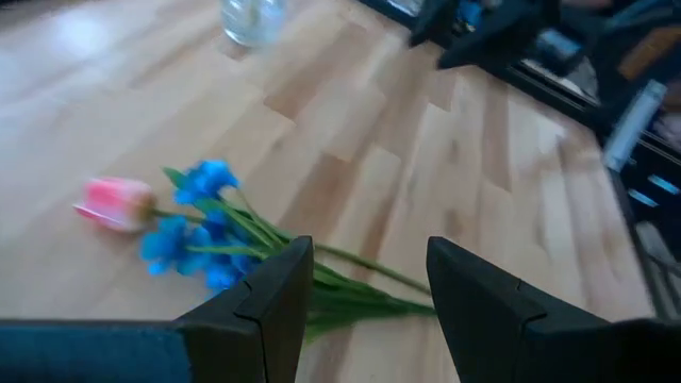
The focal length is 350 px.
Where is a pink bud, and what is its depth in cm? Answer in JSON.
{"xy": [119, 202], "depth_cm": 21.9}
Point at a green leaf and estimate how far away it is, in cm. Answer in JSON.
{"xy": [176, 176], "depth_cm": 23.2}
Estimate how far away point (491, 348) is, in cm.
7.1
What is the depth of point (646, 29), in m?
0.53
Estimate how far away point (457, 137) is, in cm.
45.7
